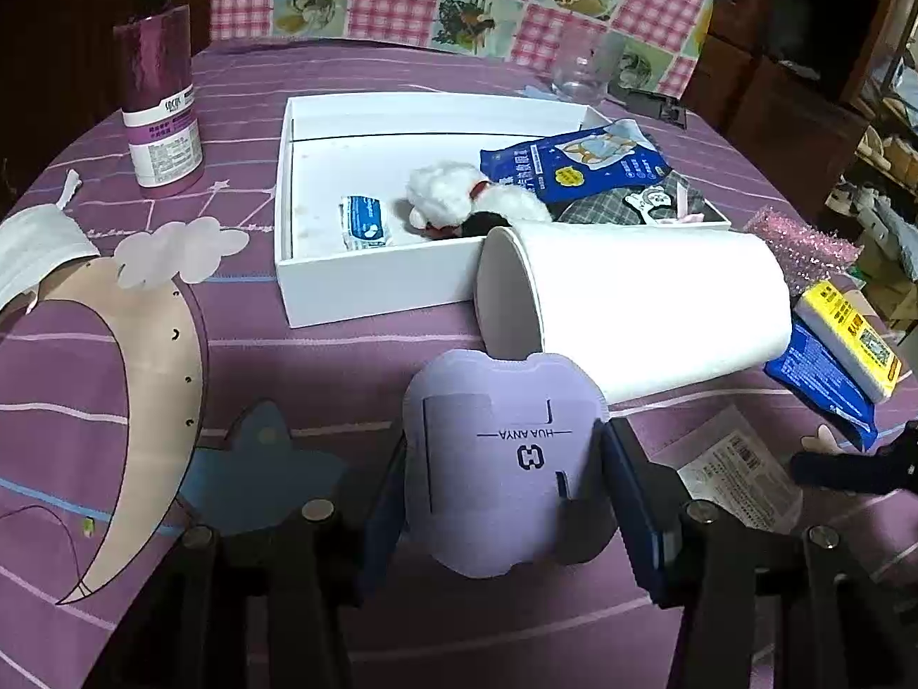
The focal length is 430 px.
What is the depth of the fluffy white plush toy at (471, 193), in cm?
22.2
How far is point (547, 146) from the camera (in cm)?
30.2
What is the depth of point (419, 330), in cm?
19.3
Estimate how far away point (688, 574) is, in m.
0.07
